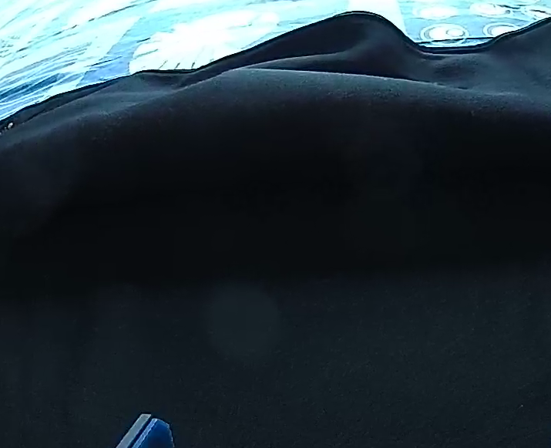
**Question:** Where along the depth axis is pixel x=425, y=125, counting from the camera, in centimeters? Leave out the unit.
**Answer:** 18.8

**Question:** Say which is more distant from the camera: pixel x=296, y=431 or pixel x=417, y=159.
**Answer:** pixel x=417, y=159

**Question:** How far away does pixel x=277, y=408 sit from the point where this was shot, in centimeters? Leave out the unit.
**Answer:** 14.1

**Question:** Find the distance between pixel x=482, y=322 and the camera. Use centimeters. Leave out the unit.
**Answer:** 14.5

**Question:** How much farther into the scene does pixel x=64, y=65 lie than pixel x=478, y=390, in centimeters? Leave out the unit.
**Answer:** 30.3

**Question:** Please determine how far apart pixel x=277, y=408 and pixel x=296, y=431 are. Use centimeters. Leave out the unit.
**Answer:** 1.0

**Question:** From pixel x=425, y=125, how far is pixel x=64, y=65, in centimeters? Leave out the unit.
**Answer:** 39.2

